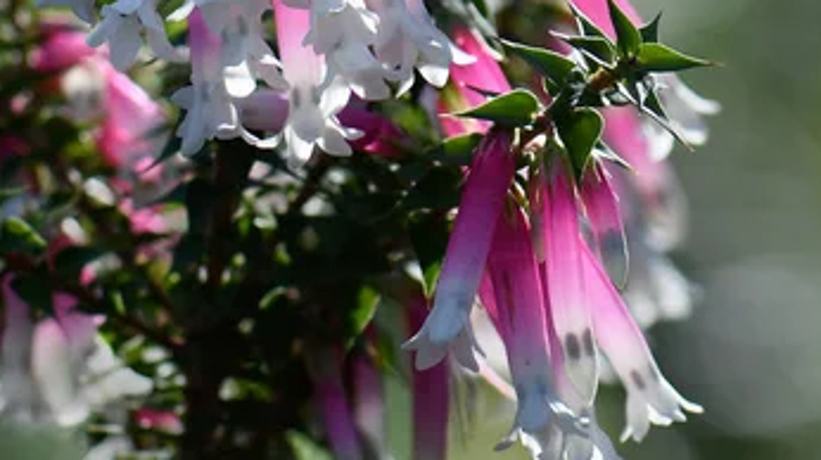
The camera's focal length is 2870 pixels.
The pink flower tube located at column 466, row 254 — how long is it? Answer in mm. 19 millimetres
